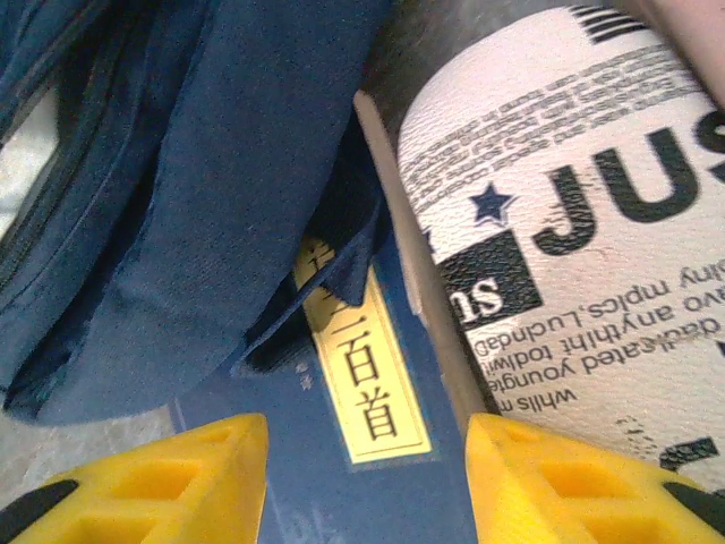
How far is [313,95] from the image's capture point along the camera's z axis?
9.3cm

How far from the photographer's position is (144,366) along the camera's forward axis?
0.370ft

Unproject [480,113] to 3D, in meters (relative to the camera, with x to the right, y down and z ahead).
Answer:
(0.023, -0.031, 0.089)

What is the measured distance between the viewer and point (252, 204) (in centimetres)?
9.7

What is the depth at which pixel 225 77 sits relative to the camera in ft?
0.282

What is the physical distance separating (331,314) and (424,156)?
6.2cm

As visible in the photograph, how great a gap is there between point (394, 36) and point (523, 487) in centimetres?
12.6

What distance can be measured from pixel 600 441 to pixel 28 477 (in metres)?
0.324

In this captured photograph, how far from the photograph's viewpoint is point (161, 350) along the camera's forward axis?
0.110 meters

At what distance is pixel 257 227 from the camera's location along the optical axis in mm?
99

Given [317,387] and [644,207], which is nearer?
[644,207]

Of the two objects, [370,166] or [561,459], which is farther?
[370,166]

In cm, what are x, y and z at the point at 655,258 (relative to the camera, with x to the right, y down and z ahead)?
(4.9, -0.2, 7.4)

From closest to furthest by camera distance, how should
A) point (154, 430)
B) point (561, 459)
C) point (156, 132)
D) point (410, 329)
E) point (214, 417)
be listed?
point (561, 459), point (156, 132), point (410, 329), point (214, 417), point (154, 430)

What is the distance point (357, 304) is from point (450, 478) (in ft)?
0.173

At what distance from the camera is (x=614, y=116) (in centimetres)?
7.8

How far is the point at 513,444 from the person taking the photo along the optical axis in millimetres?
75
